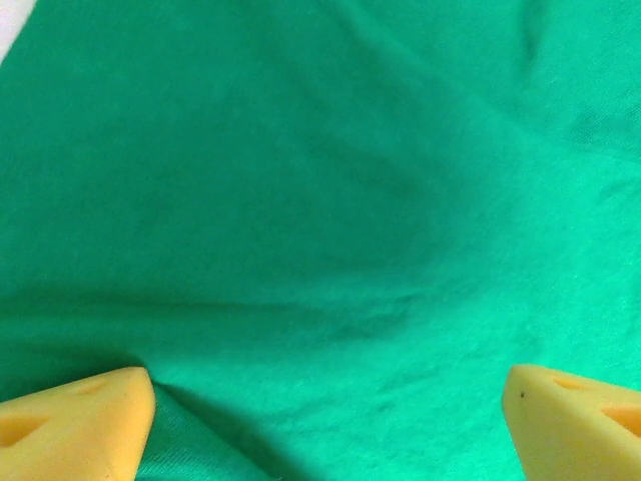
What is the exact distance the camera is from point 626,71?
0.14m

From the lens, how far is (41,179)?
0.09m

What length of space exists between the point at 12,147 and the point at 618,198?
0.18m

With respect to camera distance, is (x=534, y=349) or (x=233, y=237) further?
(x=534, y=349)

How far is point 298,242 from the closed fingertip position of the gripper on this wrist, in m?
0.04

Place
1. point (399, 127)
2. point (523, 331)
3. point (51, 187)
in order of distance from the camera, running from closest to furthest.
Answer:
1. point (51, 187)
2. point (399, 127)
3. point (523, 331)

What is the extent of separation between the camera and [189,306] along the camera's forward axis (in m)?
0.10

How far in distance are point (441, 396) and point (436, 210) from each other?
0.197 feet

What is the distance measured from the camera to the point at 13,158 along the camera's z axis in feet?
0.27

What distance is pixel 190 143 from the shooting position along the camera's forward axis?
0.307 feet

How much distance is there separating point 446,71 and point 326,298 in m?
0.07

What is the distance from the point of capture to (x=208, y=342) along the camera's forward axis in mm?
100

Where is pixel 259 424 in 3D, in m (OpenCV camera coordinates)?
(-0.017, 0.051, 0.108)

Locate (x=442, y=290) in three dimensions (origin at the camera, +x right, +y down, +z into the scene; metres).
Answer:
(0.038, 0.016, 0.123)

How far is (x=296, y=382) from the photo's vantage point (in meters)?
0.11

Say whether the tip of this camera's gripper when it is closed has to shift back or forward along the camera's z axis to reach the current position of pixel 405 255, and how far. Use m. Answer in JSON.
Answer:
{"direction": "forward", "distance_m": 0.023}

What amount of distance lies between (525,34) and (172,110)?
0.352 ft

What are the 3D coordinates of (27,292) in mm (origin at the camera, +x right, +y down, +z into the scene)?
(-65, 12, 87)

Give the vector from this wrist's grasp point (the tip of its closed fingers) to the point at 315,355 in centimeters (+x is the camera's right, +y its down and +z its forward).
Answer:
(-0.3, -0.2, 1.8)

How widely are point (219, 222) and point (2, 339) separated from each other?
0.05m

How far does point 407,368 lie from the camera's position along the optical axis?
4.77 inches

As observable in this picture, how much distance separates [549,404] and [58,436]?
8.8 cm

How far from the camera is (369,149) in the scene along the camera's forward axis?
0.11 metres

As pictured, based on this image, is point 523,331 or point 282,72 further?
point 523,331

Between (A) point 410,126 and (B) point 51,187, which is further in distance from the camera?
(A) point 410,126

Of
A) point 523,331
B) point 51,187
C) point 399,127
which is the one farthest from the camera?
point 523,331

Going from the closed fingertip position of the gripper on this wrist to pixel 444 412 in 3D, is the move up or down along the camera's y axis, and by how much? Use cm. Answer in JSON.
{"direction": "down", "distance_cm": 2.1}
